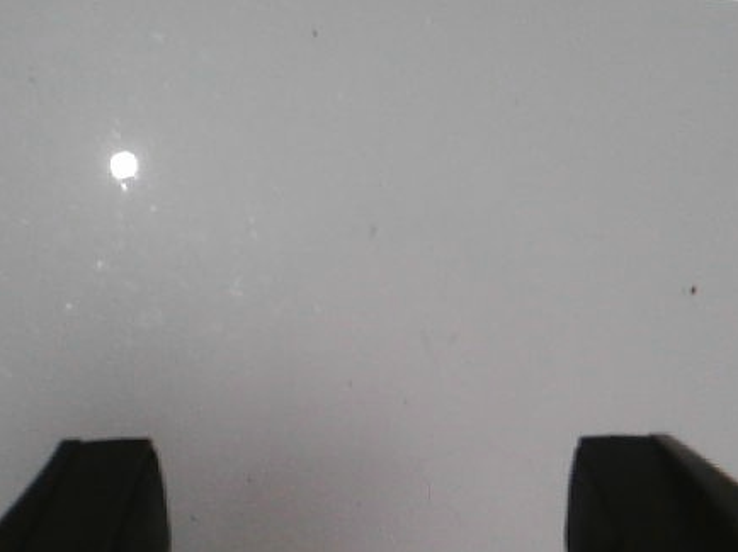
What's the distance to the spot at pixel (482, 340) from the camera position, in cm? 37.1 cm.
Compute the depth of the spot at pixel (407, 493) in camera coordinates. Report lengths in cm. 34.0 cm.
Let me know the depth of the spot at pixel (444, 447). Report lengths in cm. 34.9 cm.
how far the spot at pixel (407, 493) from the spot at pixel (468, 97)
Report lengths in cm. 20.2 cm.
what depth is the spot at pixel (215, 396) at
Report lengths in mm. 348 mm.
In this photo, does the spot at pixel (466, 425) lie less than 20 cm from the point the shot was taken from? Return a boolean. False
